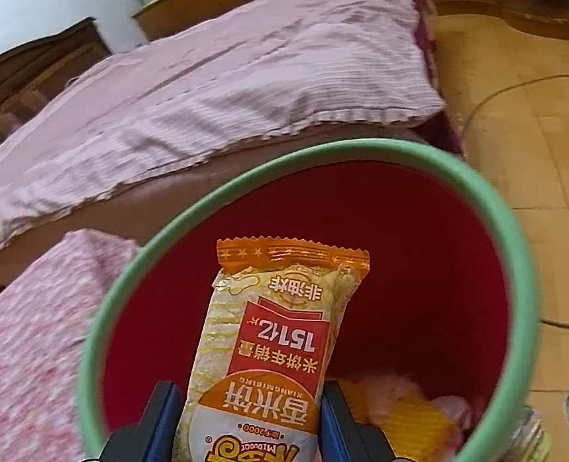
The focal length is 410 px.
At what distance from the camera does pixel (3, 148) appear? Answer in a sentence. Answer: I'd estimate 6 feet.
What's the distance from my viewpoint to pixel (83, 87)? Answer in a sentence. Answer: I'd estimate 7 feet.
Which is closer to the camera if you compare pixel (212, 378) and pixel (22, 96)? Tell me briefly. Answer: pixel (212, 378)
Along the viewing direction, how far away is pixel (177, 55)? Answer in a sentence. Answer: It's roughly 5 feet from the lens.
Which lies at a shorter distance from the camera: pixel (345, 300) or pixel (486, 199)? Tell me briefly. Answer: Looks like pixel (345, 300).
How far is pixel (177, 55) from pixel (3, 148)? Answer in a sentence. Answer: My estimate is 3 feet.
